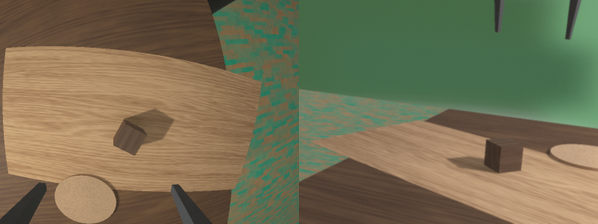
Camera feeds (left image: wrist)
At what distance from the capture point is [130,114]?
24.1 centimetres

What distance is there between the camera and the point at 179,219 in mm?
293

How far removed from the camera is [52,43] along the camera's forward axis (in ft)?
0.67

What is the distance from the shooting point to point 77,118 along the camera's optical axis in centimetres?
22.8

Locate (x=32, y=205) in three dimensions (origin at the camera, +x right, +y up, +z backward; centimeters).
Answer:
(-5.6, -4.6, -6.5)

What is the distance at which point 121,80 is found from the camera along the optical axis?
232 mm

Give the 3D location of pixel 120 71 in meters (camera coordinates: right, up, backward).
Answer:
(-0.037, 0.054, -0.229)

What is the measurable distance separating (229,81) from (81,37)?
22.8 cm

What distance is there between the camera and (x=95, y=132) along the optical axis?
0.773 ft

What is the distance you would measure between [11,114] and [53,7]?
17.0 centimetres

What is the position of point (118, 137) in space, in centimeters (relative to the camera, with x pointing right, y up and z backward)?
(-3.7, -3.1, -21.2)

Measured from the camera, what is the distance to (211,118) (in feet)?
0.88

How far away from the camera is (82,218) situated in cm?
25.1

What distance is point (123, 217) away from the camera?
26.9 centimetres
